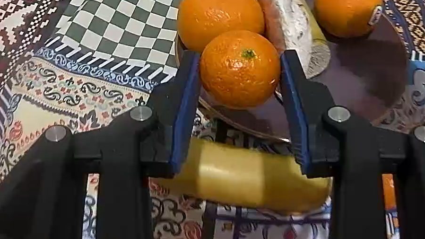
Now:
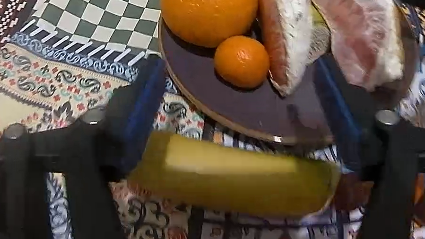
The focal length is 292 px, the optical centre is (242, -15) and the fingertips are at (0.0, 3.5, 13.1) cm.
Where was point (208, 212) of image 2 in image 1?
[220, 208]
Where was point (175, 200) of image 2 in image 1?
[191, 197]
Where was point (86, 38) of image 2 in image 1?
[108, 54]
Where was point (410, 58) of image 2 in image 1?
[402, 71]
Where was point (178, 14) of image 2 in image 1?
[194, 33]
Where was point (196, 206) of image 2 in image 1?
[211, 202]
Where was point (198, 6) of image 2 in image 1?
[212, 25]
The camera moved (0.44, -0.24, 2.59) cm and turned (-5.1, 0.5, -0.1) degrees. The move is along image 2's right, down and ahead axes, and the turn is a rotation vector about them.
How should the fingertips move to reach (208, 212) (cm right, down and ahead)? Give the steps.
Same point in image 1: (220, 208)
Lens distortion: significant, but it mostly cancels in the depth
With the camera's turn undone = (220, 208) rotated by (5.1, -0.5, 0.1) degrees = (218, 169)
Parallax in y = 169 - 212 = -43 px
Pixels from centre = 169 - (-15) = 184 px
Depth = (focal length * move down - pixels from centre * move ahead) / parallax = (292 * (-0.24) - 184 * 2.59) / (-43) = (-70.08 - 476.56) / (-43) = -546.64 / (-43) = 12.7 cm
Right of the camera: about -1.9 cm
Down from the camera: about 12.8 cm
Offset = (right, down, depth) - fingertips = (-1.9, 12.8, 12.7) - (0.0, 3.5, 13.1) = (-1.9, 9.3, -0.4) cm
Between the fingers? no
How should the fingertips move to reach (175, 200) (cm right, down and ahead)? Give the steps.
Same point in image 1: (191, 197)
Lens distortion: too large to triangulate
Depth: about 11.6 cm
Right of the camera: about -3.4 cm
Down from the camera: about 11.0 cm
Offset = (right, down, depth) - fingertips = (-3.4, 11.0, 11.6) - (0.0, 3.5, 13.1) = (-3.4, 7.5, -1.5) cm
Between the fingers? no
